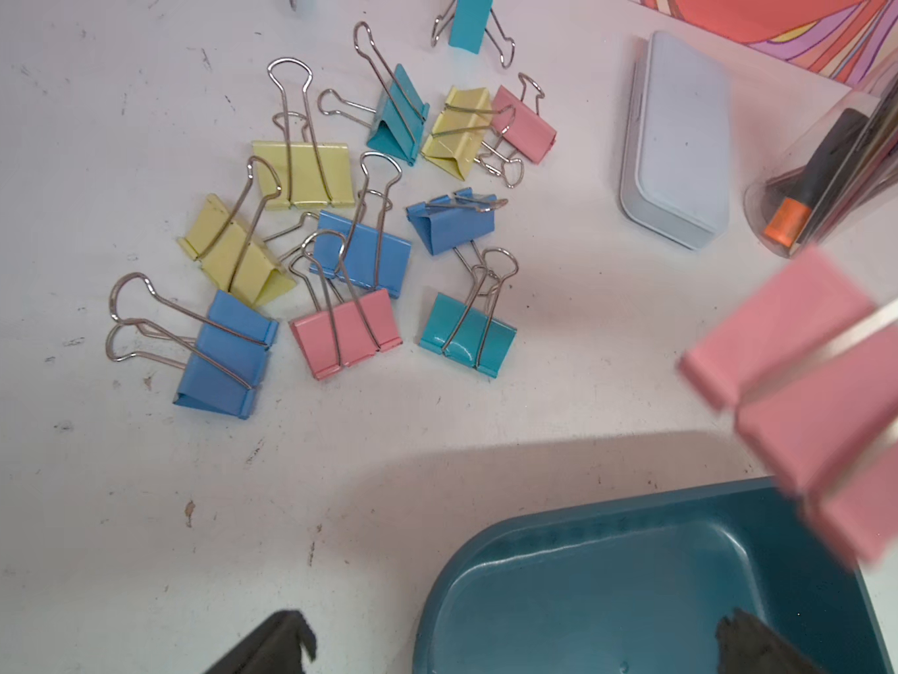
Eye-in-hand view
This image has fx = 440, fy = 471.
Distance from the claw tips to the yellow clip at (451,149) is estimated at 28.5 centimeters.
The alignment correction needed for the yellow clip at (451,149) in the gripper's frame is 3.7 centimeters to the left and 8.8 centimeters up.
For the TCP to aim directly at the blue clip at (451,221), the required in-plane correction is 3.5 centimeters to the left and 5.0 centimeters up.
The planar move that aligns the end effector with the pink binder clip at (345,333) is 8.7 centimeters to the left and 0.5 centimeters up.
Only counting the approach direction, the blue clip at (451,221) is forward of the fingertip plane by 23.1 centimeters.
